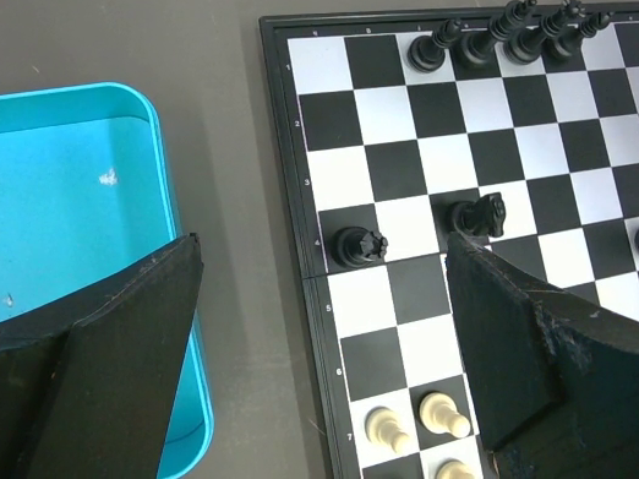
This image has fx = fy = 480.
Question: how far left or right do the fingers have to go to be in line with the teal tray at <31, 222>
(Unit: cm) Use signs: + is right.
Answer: -15.8

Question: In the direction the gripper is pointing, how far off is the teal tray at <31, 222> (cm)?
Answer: 6.8

